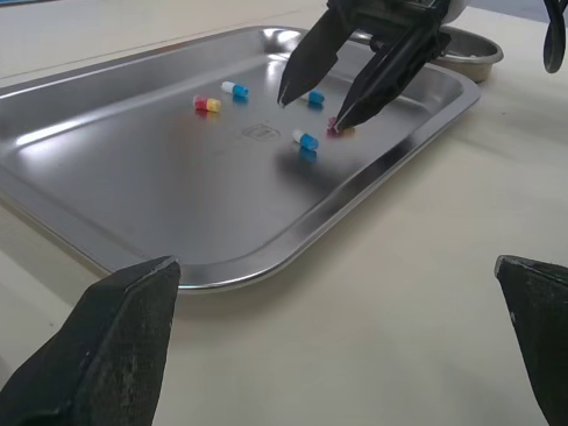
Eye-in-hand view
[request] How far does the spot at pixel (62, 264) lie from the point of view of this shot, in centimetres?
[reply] That's 17.9 cm.
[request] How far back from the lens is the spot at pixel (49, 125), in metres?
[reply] I'd say 0.271 m.
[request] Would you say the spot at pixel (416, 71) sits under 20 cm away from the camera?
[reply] No.
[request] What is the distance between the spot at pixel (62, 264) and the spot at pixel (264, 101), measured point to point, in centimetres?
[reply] The distance is about 19.2 cm.
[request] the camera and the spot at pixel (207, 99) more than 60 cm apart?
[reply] No.
